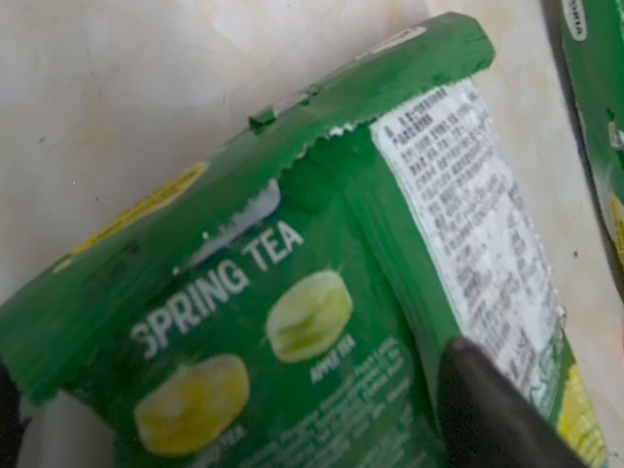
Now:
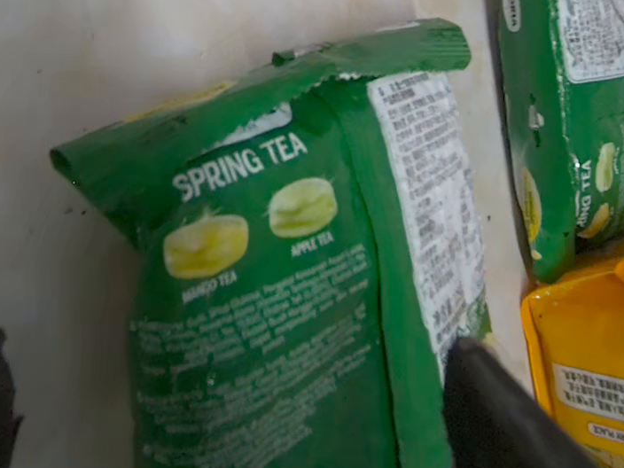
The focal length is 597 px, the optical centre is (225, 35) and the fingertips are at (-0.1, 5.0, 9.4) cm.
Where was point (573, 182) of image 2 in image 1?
out of view
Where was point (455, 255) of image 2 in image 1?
[510, 300]
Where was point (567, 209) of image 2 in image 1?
out of view
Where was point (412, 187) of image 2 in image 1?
[446, 239]
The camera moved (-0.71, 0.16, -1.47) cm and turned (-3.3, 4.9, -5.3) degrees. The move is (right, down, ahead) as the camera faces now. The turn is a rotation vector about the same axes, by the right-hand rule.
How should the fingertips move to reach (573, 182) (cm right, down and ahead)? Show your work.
Match in image 1: out of view, so can't triangulate
Estimated depth ~ 21.9 cm
Right of the camera ~ 12.8 cm
Down from the camera ~ 5.1 cm
Offset = (right, down, depth) - fingertips = (12.8, 5.1, 21.9) - (-0.1, 5.0, 9.4) = (12.9, 0.1, 12.5) cm
If I closed now, would that point be between the fingertips? no
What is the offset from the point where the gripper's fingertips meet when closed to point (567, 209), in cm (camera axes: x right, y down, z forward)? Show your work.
Match in image 1: out of view, so can't triangulate
Estimated depth ~ 22.2 cm
Right of the camera ~ 12.8 cm
Down from the camera ~ 6.1 cm
Offset = (right, down, depth) - fingertips = (12.8, 6.1, 22.2) - (-0.1, 5.0, 9.4) = (12.9, 1.1, 12.8) cm
If I closed now, would that point be between the fingertips? no
